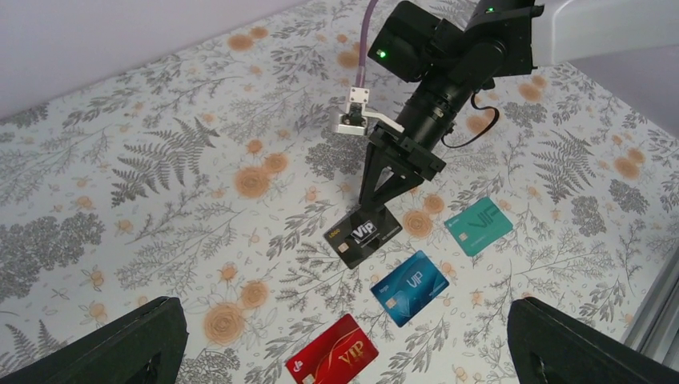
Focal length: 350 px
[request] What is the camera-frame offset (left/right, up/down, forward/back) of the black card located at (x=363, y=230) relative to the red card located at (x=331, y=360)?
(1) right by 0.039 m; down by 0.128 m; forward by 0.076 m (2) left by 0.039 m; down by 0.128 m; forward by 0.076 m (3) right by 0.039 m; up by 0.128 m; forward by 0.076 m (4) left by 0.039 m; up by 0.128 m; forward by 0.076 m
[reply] (3)
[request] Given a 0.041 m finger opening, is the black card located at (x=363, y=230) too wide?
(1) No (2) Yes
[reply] (2)
